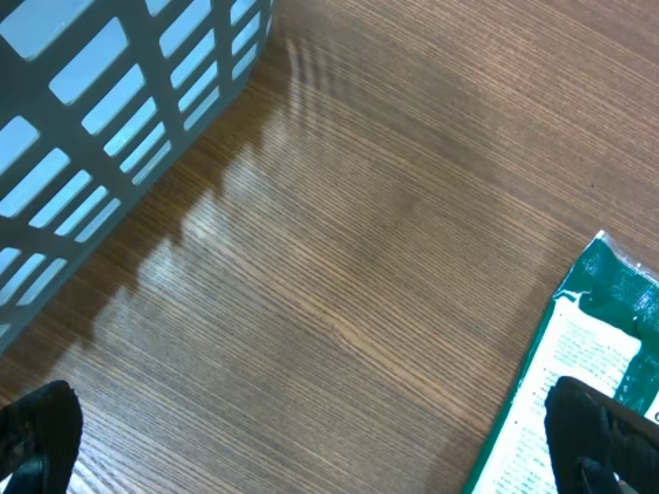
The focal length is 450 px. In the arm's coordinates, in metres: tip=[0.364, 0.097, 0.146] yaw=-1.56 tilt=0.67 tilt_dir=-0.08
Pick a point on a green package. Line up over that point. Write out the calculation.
Green package: pixel (629, 336)
Spot straight below the gripper: (292, 366)
Gap right in the picture ≈ 0.194 m
Gap up in the picture ≈ 0.019 m
Picture right, in the arm's axes = (cos(yaw), sin(yaw)) = (cos(-1.56), sin(-1.56)) = (0.011, -1.000)
Picture up, in the arm's axes = (-sin(yaw), cos(yaw)) = (1.000, 0.011)
Move = gap right × picture right + gap up × picture up = 0.194 × (0.011, -1.000) + 0.019 × (1.000, 0.011) = (0.021, -0.194) m
Target = tip + move = (0.364, 0.097) + (0.021, -0.194) = (0.385, -0.097) m
Length of the move = √(0.021² + (-0.194)²) = 0.195 m
Lined up already (within 0.02 m)? 0.195 ≥ 0.02, so no
